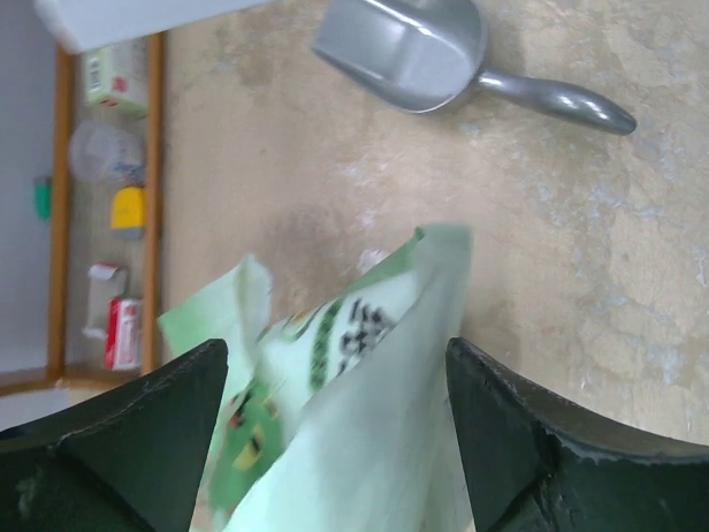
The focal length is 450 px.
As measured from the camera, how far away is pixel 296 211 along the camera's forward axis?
0.389m

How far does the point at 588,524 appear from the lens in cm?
6.0

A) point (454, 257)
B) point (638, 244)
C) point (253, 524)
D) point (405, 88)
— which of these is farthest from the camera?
point (405, 88)

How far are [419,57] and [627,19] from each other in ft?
0.442

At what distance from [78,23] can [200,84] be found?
0.331 m

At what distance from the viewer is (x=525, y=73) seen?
0.985ft

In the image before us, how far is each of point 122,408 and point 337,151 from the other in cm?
30.9

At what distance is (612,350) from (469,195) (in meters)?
0.137

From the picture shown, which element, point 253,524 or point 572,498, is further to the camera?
point 253,524

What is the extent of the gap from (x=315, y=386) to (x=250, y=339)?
63 millimetres

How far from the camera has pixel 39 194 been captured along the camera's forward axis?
538mm

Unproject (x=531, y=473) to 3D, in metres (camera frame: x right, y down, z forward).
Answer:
(0.032, 0.037, 0.078)

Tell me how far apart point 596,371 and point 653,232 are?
0.092m

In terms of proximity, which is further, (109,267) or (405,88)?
(109,267)

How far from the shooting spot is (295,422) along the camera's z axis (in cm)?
23.8

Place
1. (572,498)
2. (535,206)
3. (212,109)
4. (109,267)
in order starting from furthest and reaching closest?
(109,267)
(212,109)
(535,206)
(572,498)

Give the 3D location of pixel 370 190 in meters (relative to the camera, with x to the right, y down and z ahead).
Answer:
(0.012, -0.059, 0.355)

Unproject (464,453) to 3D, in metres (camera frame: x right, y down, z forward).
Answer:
(0.031, 0.053, 0.124)

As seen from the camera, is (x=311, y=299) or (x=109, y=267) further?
(x=109, y=267)

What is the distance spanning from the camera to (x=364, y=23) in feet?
1.094

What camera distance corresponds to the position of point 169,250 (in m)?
0.463

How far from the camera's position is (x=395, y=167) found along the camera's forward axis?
345 millimetres

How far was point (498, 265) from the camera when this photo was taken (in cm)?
30.7
